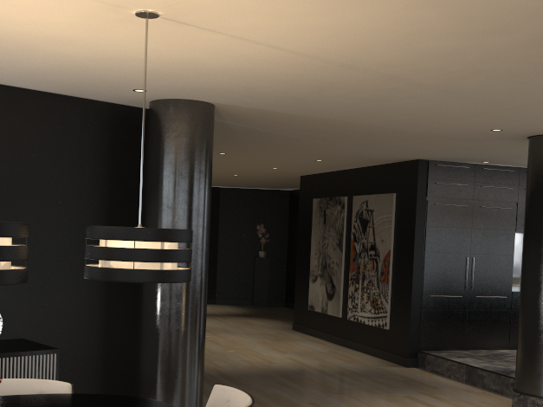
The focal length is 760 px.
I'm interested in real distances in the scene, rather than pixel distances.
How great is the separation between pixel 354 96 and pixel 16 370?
3.20 metres

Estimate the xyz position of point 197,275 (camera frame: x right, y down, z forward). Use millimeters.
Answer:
(-608, 597, 6266)

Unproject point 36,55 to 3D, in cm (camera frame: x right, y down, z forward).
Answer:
(-148, -93, 483)

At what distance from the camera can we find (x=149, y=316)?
6225 millimetres

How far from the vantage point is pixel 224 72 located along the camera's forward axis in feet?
17.0

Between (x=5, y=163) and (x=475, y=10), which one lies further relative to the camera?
(x=5, y=163)

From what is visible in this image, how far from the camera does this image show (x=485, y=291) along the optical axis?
34.5 feet

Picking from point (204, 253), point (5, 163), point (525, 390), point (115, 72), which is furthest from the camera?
point (525, 390)

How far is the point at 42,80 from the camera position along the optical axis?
18.5 feet

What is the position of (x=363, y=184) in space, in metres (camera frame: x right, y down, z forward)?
(1.35, -0.28, 11.51)

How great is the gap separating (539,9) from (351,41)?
3.35 ft

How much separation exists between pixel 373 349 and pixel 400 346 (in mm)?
690

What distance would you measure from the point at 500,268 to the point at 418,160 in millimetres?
1914

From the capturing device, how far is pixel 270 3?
3641 mm

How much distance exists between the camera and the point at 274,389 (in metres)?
8.18

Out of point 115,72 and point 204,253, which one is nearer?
point 115,72

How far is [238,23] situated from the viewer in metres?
3.99

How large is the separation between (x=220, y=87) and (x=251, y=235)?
12.2 meters

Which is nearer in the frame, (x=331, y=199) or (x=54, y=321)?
(x=54, y=321)

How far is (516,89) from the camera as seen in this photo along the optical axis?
5.48m

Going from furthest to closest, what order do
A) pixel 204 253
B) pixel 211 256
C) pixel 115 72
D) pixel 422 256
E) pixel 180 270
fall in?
pixel 211 256 → pixel 422 256 → pixel 204 253 → pixel 115 72 → pixel 180 270

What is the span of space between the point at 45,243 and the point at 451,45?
3.48 m

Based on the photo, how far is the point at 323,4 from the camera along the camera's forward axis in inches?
143
